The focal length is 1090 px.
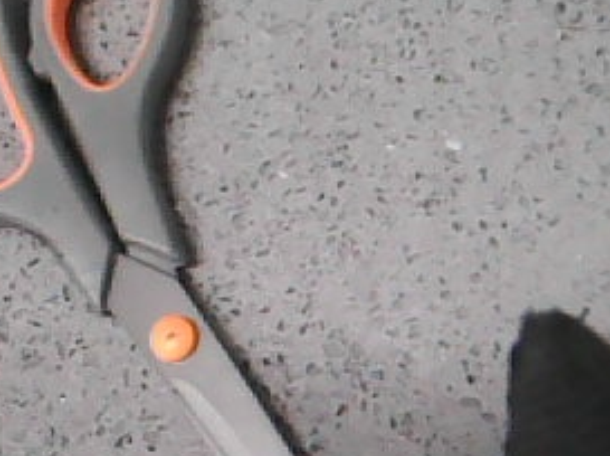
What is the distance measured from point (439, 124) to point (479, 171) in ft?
0.049

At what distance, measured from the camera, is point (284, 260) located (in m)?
0.241

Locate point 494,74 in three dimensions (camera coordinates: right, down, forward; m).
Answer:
(0.043, -0.035, 0.248)

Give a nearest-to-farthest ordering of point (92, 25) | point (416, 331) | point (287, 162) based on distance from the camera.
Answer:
point (416, 331) → point (287, 162) → point (92, 25)

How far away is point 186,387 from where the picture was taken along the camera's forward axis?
0.750 ft

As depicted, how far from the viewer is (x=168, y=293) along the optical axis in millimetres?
236

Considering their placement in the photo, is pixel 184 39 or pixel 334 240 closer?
pixel 334 240

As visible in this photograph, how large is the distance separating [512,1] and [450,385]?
9.2 cm

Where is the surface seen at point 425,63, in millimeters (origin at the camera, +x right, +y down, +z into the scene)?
(28, -38, 253)

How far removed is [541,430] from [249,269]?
13.9cm

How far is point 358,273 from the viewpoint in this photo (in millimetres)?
237

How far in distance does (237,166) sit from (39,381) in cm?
6.4

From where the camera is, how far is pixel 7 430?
239 mm

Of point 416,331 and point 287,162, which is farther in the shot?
point 287,162

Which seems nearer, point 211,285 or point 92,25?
point 211,285

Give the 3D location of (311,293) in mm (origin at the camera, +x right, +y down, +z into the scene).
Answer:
(1, 14, 237)

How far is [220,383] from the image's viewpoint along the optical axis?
22.7 cm

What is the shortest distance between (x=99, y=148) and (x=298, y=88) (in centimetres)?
4.9

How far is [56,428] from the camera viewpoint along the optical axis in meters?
0.237

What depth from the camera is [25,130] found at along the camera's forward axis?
10.03 inches

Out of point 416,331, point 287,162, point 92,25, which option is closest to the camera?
point 416,331

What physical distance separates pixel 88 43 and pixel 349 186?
0.081 meters

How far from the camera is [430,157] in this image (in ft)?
0.799
